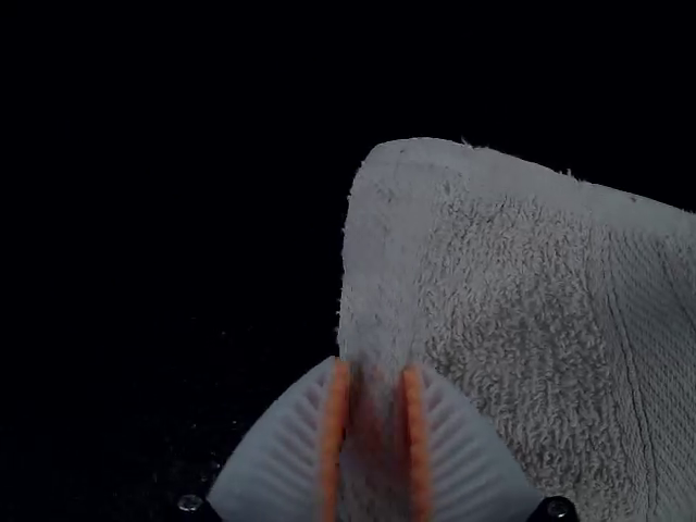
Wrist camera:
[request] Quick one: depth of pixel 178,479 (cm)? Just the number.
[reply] 17.0
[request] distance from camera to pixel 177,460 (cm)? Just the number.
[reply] 17.2
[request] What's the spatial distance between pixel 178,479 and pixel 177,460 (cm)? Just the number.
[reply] 0.6
